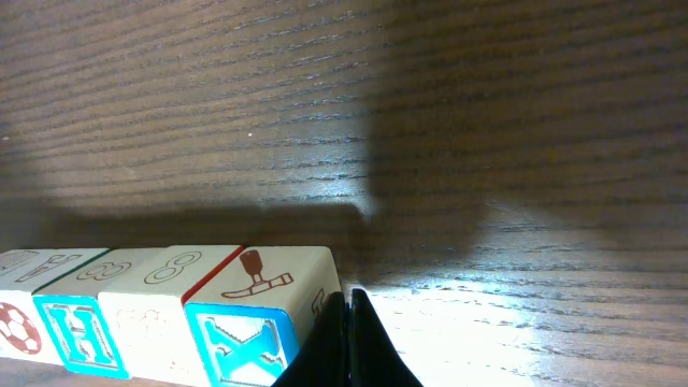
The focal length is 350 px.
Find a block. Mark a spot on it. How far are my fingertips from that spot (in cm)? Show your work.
Where the fingertips would meet: pixel (340, 320), depth ≈ 9.5 cm
Block: pixel (254, 310), depth ≈ 8.0 cm
Ahead = object depth − fingertip depth = 8.0 − 9.5 = -1.5 cm
Right of the fingertips ≈ -2.0 cm
Down from the fingertips ≈ -0.8 cm
Total distance = √(ahead² + right² + down²) = √((-1.5)² + (-2.0)² + (-0.8)²) = 2.6 cm
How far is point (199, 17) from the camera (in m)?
0.092
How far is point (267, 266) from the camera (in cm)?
9.7
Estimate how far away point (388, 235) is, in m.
0.096
